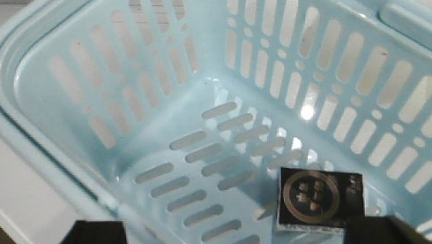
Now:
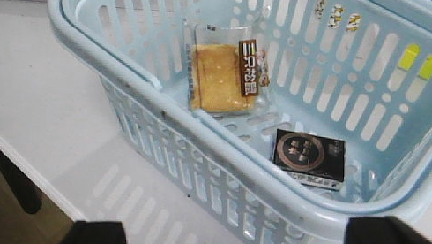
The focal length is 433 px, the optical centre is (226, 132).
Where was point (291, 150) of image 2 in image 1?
[300, 197]
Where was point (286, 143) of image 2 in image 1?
[293, 187]
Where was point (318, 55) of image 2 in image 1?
[334, 84]
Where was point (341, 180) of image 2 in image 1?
hidden
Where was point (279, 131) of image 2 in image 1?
[284, 170]
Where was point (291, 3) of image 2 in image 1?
[297, 24]
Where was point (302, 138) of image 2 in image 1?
[313, 178]
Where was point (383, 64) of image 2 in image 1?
[415, 106]
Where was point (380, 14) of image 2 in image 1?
[413, 52]
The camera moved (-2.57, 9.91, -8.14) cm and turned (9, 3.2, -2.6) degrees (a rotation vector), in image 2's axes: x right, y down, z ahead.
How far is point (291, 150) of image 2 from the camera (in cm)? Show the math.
Match in image 1: (300, 197)
Lens distortion: small
Without the rotation = (300, 197) rotated by (-9, -3.2, 2.6) degrees = (273, 271)
Disparity in y = 271 − 150 = 121 px
Pixels from centre = 271 − 132 = 139 px
Depth = (focal length × move down − pixels from centre × move ahead) / disparity = (433 × 9.91 − 139 × (-8.14)) / 121 = (4291.03 − (-1131.46)) / 121 = 5422.49 / 121 = 44.8 cm
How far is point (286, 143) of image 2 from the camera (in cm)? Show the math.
Match in image 1: (293, 187)
Lens distortion: small
Without the rotation = (293, 187) rotated by (-9, -3.2, 2.6) degrees = (266, 260)
Disparity in y = 260 − 143 = 117 px
Pixels from centre = 260 − 132 = 128 px
Depth = (focal length × move down − pixels from centre × move ahead) / disparity = (433 × 9.91 − 128 × (-8.14)) / 117 = (4291.03 − (-1041.92)) / 117 = 5332.95 / 117 = 45.6 cm
